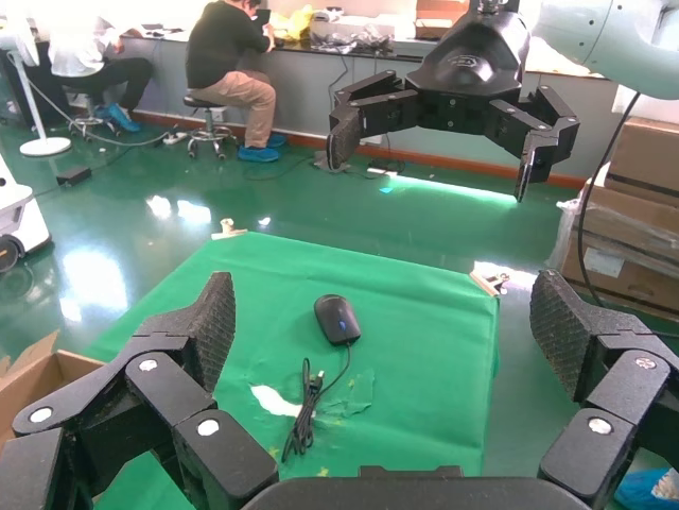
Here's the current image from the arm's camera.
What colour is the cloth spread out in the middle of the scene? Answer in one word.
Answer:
Green
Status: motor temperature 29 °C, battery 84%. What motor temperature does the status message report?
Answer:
The reported motor temperature is 29 °C.
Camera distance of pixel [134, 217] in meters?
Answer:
Maybe 2.74 m.
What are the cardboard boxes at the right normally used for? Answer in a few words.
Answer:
Storing or shipping goods
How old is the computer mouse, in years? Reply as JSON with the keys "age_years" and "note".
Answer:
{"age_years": null, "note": "The photo can't show how old the mouse is."}
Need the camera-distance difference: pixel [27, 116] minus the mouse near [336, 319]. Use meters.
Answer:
Pixel [27, 116] is 3.25 m farther back.
